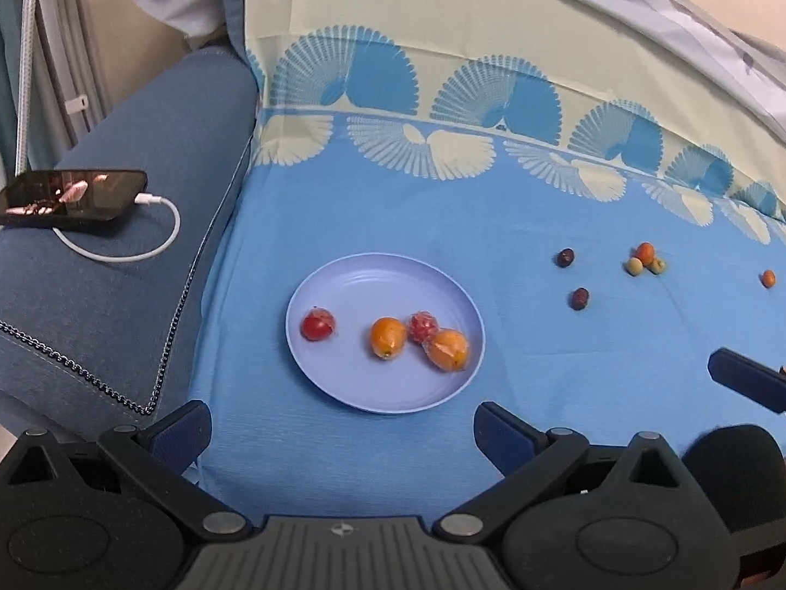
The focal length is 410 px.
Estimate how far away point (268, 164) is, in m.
0.623
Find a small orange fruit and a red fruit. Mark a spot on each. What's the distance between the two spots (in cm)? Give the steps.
Small orange fruit: at (389, 332), depth ≈ 37.9 cm
Red fruit: at (319, 323), depth ≈ 39.1 cm
Offset in the image plane ≈ 6.7 cm
Depth offset = 39.1 - 37.9 = 1.2 cm
Distance = √(offset in the image plane² + depth offset²) = √(6.7² + 1.2²) = 6.8 cm
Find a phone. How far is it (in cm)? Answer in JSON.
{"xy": [74, 200], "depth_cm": 27.9}
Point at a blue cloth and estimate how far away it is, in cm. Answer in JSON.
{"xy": [622, 367], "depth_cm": 39.5}
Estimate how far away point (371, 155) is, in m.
0.651
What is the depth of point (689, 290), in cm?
47.9
